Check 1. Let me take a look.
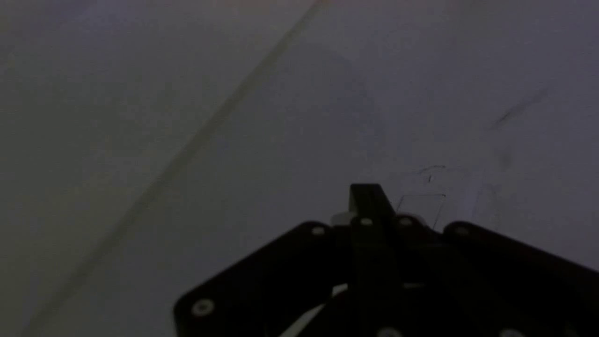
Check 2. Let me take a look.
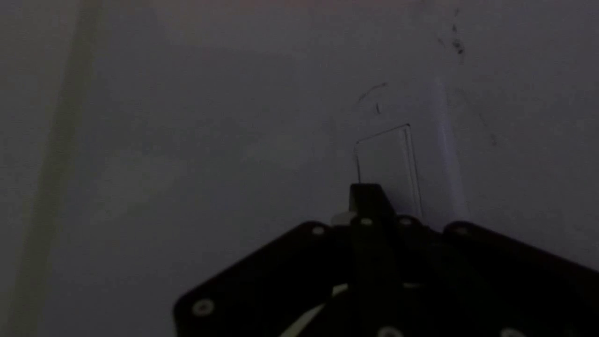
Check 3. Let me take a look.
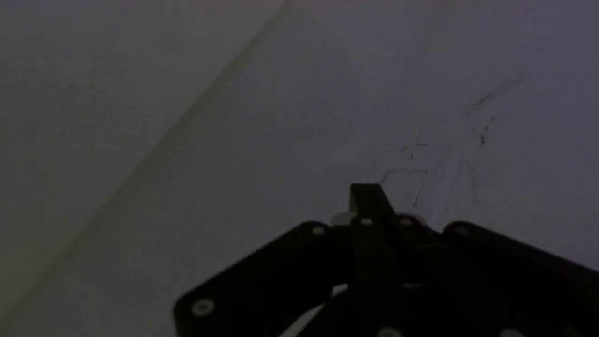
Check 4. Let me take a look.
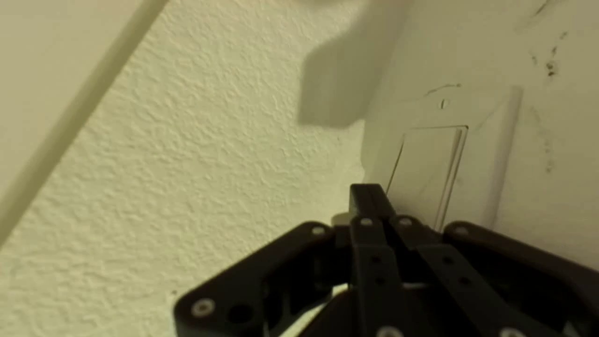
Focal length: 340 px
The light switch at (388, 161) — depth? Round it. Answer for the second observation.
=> Approx. 0.19 m.
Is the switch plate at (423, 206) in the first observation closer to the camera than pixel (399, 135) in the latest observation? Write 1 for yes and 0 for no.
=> 0
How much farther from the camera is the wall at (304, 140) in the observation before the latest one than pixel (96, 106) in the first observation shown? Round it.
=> 0.09 m.
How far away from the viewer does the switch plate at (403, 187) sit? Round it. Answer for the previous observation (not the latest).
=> Approx. 0.25 m.
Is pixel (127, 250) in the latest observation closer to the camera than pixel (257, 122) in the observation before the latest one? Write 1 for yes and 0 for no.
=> 1
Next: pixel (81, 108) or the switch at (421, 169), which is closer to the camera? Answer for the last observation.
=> Pixel (81, 108).
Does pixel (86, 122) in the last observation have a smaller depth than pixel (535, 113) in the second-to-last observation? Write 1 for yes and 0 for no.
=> 1
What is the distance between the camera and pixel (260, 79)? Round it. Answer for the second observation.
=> Approx. 0.21 m.
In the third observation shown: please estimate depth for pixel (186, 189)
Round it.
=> Approx. 0.21 m.
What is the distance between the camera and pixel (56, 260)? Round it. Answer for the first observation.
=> Approx. 0.16 m.
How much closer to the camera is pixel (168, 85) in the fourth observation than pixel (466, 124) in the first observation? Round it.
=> 0.12 m.
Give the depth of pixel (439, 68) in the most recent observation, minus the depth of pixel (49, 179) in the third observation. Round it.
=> 0.05 m.
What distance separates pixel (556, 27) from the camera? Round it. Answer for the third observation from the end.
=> Approx. 0.15 m.
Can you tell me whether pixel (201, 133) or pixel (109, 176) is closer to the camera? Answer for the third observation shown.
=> Pixel (109, 176).
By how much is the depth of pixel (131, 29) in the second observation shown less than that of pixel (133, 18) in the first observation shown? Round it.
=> 0.03 m.
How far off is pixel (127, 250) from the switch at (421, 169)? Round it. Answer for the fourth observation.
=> Approx. 0.14 m.
